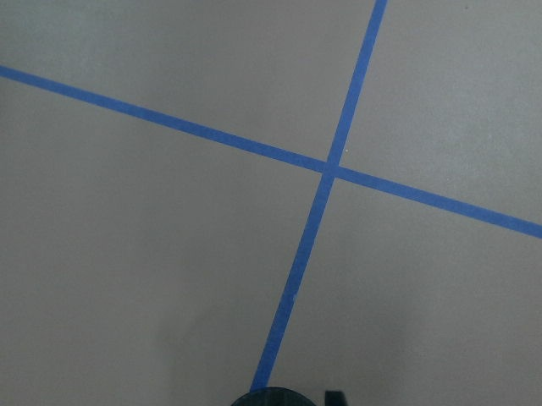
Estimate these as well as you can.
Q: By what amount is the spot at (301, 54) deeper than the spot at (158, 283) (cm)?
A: Roughly 5.4 cm
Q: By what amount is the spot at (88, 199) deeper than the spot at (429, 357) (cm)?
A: Roughly 4.8 cm
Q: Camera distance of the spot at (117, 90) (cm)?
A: Roughly 34.9 cm
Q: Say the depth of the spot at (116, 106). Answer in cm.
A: Roughly 34.3 cm
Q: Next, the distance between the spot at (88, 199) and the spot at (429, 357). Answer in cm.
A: Roughly 28.6 cm
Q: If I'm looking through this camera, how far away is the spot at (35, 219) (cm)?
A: Roughly 31.6 cm
